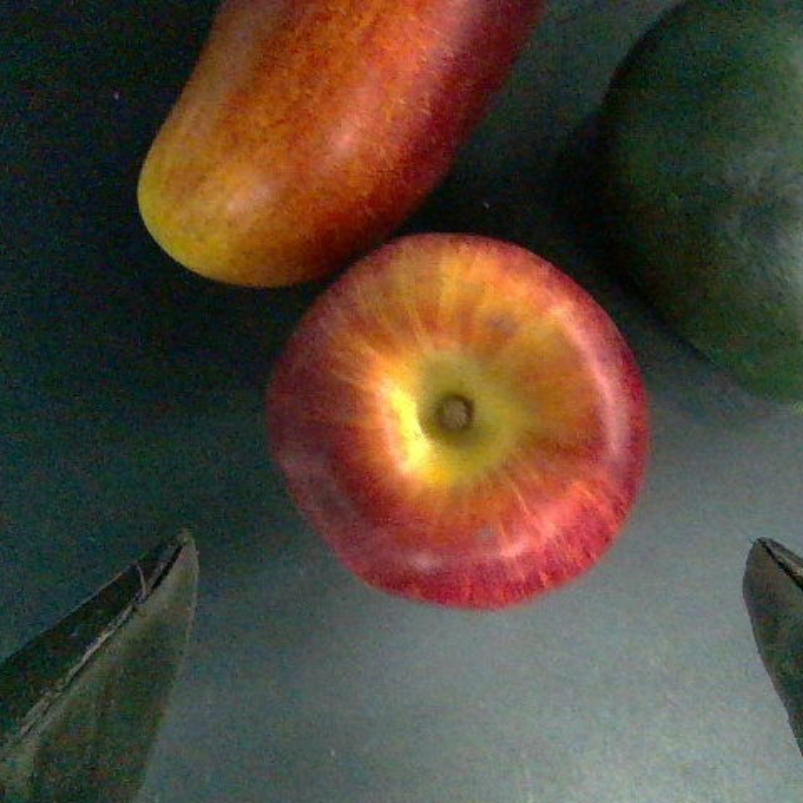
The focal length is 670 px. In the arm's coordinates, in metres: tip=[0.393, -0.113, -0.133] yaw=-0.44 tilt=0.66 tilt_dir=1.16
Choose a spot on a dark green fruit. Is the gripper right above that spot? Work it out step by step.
Dark green fruit: at (751, 191)
Where the gripper would land: (462, 552)
Error right in the picture ≈ 0.059 m
Error up in the picture ≈ 0.072 m
Picture right, in the arm's axes = (cos(yaw), sin(yaw)) = (cos(-0.44), sin(-0.44)) = (0.905, -0.426)
Picture up, in the arm's axes = (-sin(yaw), cos(yaw)) = (0.426, 0.905)
Move = error right × picture right + error up × picture up = 0.059 × (0.905, -0.426) + 0.072 × (0.426, 0.905) = (0.084, 0.040) m
Target = tip + move = (0.393, -0.113) + (0.084, 0.040) = (0.477, -0.073) m
Distance to move = √(0.084² + 0.040²) = 0.093 m
Lined up (within 0.02 m)? 0.093 ≥ 0.02, so no
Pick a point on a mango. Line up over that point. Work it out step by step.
Mango: at (325, 127)
Where the gripper would land: (462, 552)
Error right in the picture ≈ -0.028 m
Error up in the picture ≈ 0.080 m
Picture right, in the arm's axes = (cos(yaw), sin(yaw)) = (cos(-0.44), sin(-0.44)) = (0.905, -0.426)
Picture up, in the arm's axes = (-sin(yaw), cos(yaw)) = (0.426, 0.905)
Move = error right × picture right + error up × picture up = -0.028 × (0.905, -0.426) + 0.080 × (0.426, 0.905) = (0.009, 0.084) m
Target = tip + move = (0.393, -0.113) + (0.009, 0.084) = (0.402, -0.029) m
Distance to move = √(0.009² + 0.084²) = 0.084 m
Lined up before the move (within 0.02 m)? 0.084 ≥ 0.02, so no
